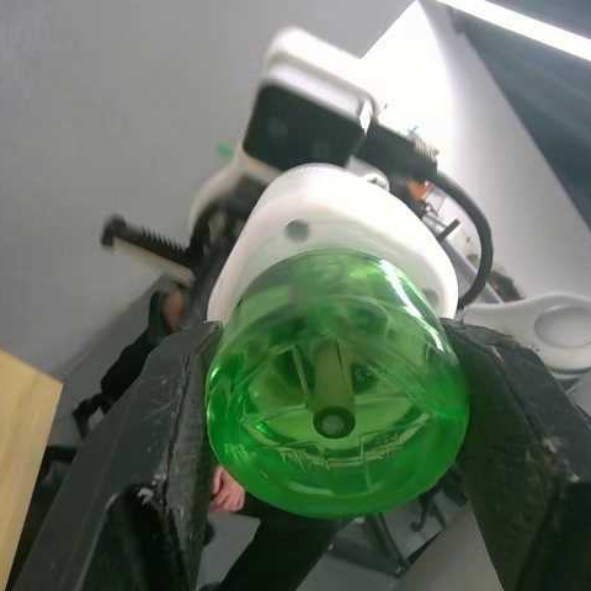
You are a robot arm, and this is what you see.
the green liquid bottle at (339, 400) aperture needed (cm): 4.3
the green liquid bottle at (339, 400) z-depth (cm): 8.1
